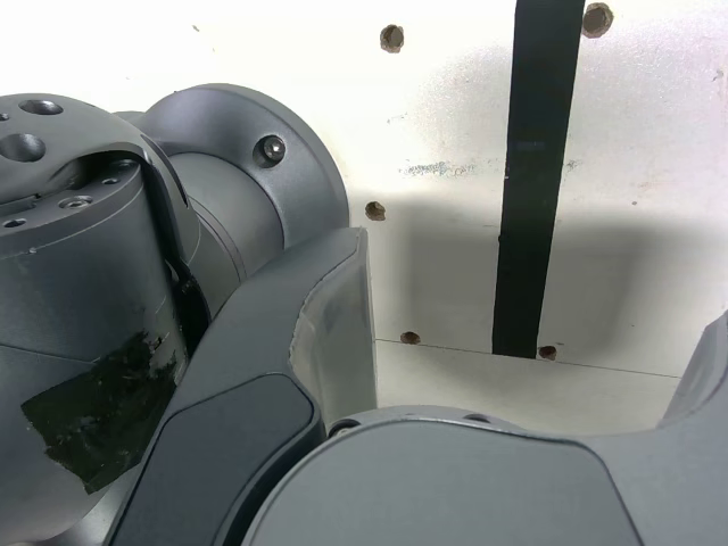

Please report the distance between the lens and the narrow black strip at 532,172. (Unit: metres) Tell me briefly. Approximately 0.165 meters.
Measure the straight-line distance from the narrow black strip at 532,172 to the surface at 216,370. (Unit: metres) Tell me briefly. It's about 0.136 meters.
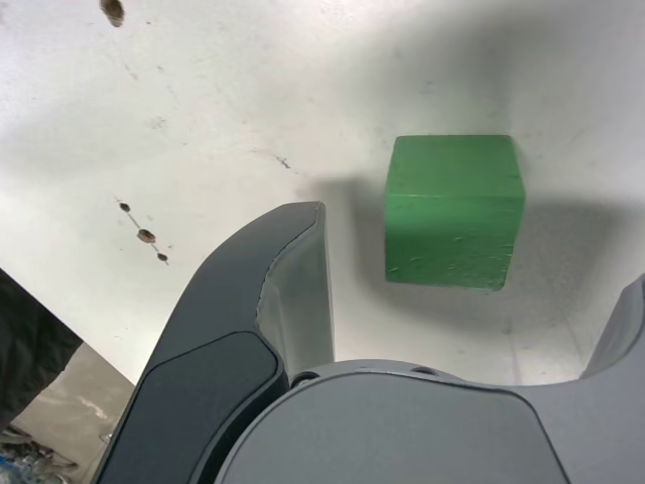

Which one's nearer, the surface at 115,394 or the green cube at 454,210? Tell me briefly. The green cube at 454,210 is nearer the lens.
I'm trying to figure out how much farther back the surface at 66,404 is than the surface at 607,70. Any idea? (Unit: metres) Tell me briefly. Looks like 3.281 meters.
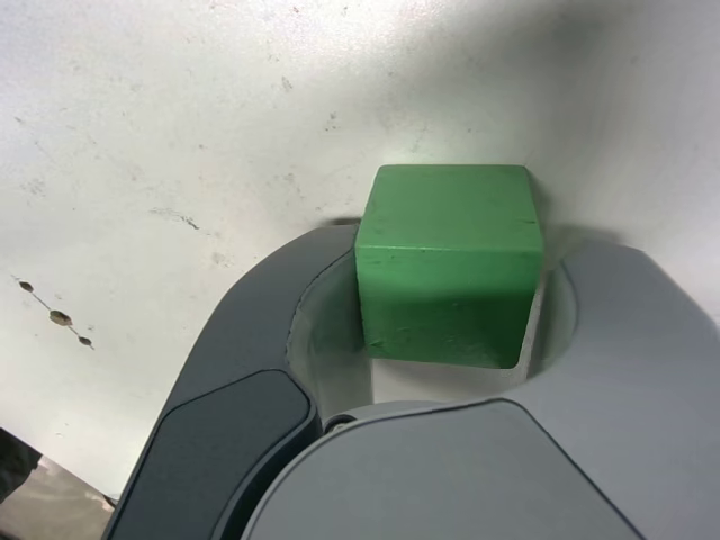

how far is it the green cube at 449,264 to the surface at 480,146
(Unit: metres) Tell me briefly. About 0.043 meters, straight-line.
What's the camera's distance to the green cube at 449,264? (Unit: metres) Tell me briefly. About 0.094 meters.
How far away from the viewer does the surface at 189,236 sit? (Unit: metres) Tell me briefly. That's 0.159 meters.
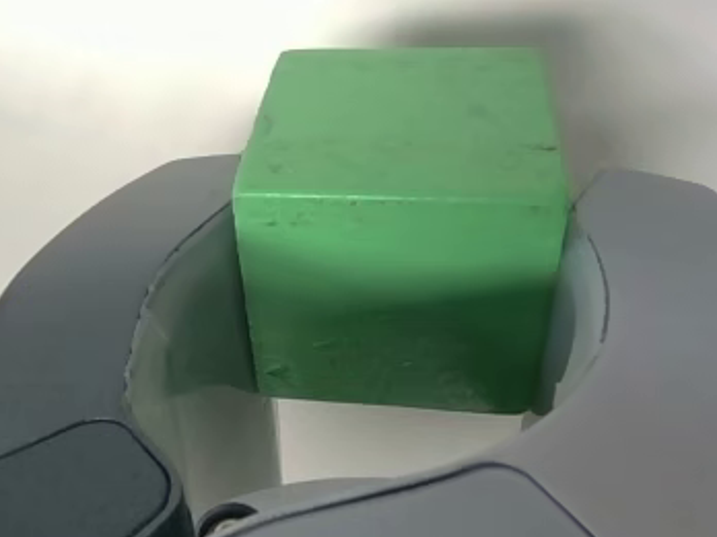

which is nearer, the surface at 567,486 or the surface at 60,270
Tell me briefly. The surface at 567,486, I think.
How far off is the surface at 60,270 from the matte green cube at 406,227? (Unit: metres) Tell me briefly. Approximately 0.041 meters.
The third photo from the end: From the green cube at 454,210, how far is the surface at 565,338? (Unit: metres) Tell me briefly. Roughly 0.126 meters.
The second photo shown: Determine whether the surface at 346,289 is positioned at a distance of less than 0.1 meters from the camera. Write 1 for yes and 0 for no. 0
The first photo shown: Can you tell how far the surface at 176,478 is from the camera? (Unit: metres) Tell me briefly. It's roughly 0.062 meters from the lens.
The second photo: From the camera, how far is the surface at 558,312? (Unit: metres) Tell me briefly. The surface at 558,312 sits about 0.184 meters away.
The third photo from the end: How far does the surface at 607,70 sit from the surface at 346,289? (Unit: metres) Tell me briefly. Straight line: 0.142 meters.
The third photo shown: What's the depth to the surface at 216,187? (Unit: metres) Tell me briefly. 0.143 meters from the camera.
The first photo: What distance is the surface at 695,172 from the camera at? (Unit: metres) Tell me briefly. Around 0.150 meters.
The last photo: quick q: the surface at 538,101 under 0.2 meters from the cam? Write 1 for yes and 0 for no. 1
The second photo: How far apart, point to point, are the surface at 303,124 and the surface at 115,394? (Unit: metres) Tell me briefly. Roughly 3.466 meters in a straight line.
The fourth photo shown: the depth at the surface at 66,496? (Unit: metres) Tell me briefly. Roughly 0.067 meters.
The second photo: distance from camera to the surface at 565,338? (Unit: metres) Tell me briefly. Close to 0.194 meters.
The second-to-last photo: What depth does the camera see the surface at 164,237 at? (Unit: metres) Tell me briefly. Close to 0.161 meters.
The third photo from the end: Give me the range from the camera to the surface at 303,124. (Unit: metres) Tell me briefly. The camera is 0.155 meters from the surface at 303,124.
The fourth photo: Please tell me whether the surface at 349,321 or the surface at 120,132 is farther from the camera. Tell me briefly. The farther one is the surface at 120,132.
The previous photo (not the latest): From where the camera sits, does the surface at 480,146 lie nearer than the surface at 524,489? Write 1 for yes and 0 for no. 0
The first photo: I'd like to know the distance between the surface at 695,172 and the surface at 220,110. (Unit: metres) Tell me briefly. Close to 0.172 meters.
